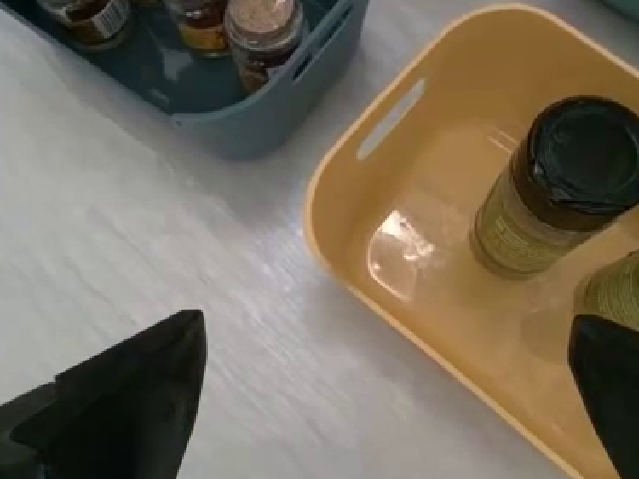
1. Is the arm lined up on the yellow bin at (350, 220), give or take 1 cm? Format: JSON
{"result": false}
